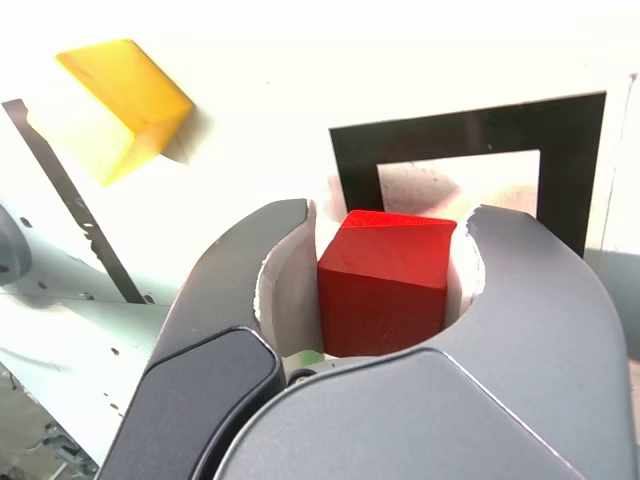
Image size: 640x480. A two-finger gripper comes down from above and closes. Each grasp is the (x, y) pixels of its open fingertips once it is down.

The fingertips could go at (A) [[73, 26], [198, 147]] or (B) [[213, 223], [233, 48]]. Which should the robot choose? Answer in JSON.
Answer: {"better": "A", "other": "misses"}

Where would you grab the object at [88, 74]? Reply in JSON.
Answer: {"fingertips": [[126, 2], [129, 183]]}

